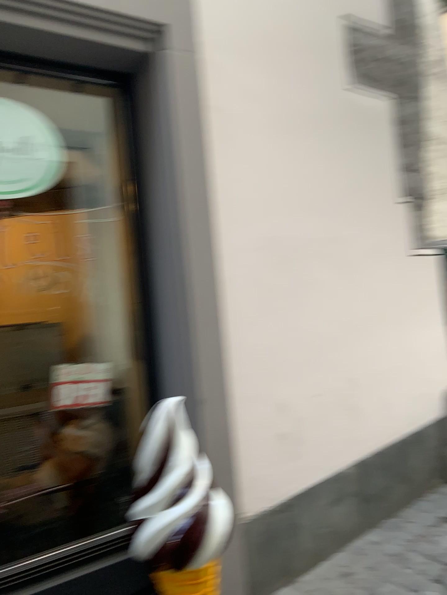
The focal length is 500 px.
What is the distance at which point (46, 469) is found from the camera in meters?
2.88

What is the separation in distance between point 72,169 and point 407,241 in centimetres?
243

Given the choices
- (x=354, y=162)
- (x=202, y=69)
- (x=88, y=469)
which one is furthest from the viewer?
(x=88, y=469)

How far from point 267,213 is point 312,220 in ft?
0.85

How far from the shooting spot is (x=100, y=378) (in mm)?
1938

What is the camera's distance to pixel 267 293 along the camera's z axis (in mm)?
2070

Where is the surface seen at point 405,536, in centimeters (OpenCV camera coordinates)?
(80, 107, 216)

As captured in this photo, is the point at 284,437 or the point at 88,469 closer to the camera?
the point at 284,437

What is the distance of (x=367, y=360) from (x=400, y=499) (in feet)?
2.35

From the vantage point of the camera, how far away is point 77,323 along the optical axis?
4.21 meters

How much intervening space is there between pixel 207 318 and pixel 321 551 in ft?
3.75

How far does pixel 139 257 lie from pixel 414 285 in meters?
1.56

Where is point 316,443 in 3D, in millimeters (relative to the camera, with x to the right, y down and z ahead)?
(412, 671, 2172)

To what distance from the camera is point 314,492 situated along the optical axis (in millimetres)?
2143

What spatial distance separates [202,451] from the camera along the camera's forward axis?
1.84m

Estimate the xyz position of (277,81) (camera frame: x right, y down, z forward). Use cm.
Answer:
(24, -92, 217)

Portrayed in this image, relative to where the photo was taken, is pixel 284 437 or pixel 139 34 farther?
pixel 284 437

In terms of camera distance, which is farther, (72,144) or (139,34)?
(72,144)

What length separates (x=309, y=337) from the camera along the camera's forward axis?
2.19m

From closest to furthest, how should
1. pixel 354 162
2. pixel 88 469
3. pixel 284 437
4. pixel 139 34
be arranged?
pixel 139 34, pixel 284 437, pixel 354 162, pixel 88 469

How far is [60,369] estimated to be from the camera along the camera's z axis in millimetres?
1908

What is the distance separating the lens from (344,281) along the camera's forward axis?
7.70 ft

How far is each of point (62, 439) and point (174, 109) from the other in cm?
213
